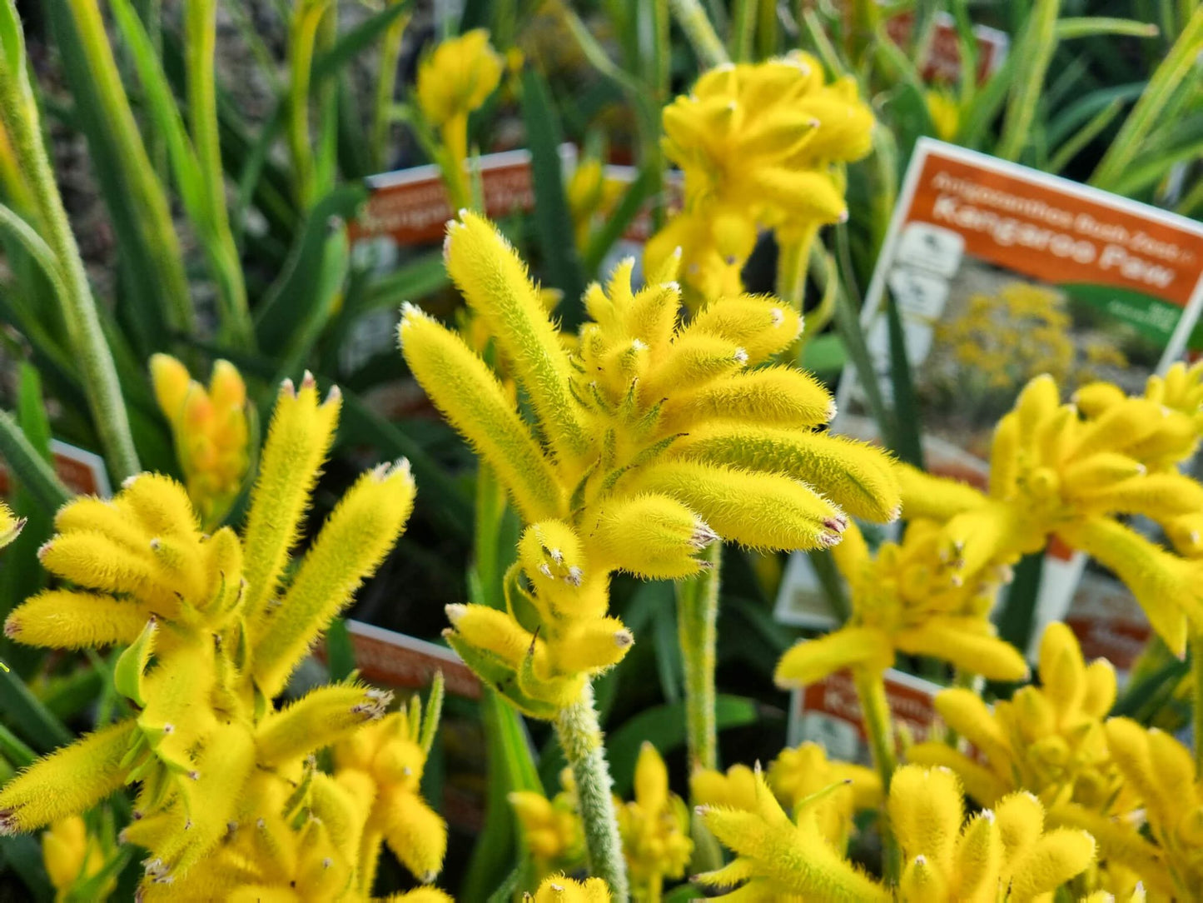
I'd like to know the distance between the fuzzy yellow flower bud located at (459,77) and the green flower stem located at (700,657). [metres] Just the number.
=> 0.171
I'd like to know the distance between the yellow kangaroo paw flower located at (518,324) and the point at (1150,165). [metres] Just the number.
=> 0.272
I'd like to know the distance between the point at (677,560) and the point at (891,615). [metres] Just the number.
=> 0.103
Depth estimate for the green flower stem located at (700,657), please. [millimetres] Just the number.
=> 299
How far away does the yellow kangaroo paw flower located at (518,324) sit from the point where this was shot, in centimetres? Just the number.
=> 23.6
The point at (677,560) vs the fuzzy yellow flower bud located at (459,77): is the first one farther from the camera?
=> No.
